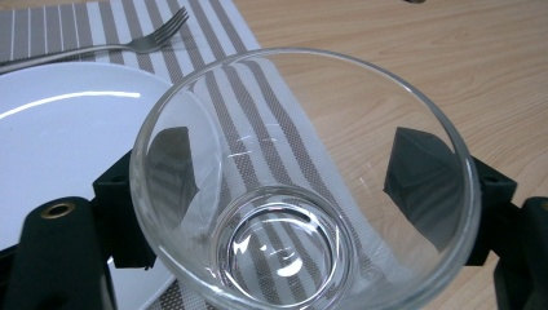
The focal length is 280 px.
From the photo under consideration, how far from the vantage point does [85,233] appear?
0.060m

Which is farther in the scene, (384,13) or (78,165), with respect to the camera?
(384,13)

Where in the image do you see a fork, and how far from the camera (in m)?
[138, 41], 0.268 m

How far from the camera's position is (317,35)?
311mm

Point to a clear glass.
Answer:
[304, 187]

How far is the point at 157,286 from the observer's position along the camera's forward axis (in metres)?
0.143

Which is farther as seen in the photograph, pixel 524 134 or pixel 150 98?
pixel 524 134

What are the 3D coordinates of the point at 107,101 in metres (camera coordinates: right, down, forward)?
(-0.131, -0.043, 0.220)

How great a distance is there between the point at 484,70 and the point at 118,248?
0.384 m

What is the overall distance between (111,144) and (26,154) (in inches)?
2.12

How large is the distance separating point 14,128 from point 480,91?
0.414m

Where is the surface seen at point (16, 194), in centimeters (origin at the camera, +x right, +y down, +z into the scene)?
(-16.3, 2.5, 17.6)

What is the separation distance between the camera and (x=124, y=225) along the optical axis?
0.251ft

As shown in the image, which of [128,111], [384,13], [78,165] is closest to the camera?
[78,165]

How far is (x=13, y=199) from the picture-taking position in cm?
17.5

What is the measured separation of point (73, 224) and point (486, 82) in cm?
37.6

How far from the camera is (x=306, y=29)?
31.5 centimetres

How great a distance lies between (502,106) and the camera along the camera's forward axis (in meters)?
0.282

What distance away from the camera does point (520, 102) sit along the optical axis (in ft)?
0.947
